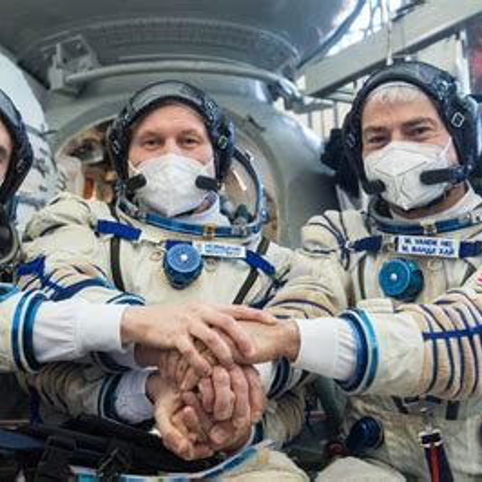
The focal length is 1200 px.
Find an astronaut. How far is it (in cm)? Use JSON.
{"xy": [171, 267], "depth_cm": 196.3}
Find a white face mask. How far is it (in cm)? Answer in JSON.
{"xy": [408, 173], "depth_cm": 196.3}
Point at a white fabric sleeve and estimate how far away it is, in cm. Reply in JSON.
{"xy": [77, 328], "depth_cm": 176.1}
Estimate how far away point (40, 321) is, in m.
1.76
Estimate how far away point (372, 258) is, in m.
2.01
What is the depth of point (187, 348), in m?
1.73
